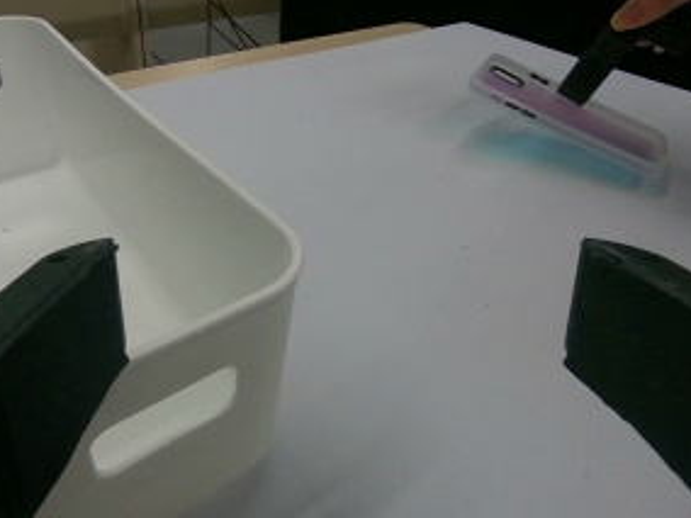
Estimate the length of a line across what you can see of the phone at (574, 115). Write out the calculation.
Physical size ≈ 15.3 cm
Endpoints: (484, 64), (668, 169)
Size in pixels = √((668 - 484)² + (169 - 64)²) = 212 px
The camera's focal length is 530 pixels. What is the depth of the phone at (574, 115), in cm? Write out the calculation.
Depth = focal length × physical size / size in pixels = 530 × 15.3 / 212 = 38.2 cm
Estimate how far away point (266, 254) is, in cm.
18.3
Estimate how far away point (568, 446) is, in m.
0.21
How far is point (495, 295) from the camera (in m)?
0.28
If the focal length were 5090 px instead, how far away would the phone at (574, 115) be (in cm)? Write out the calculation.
Depth = focal length × physical size / size in pixels = 5090 × 15.3 / 212 = 367.3 cm
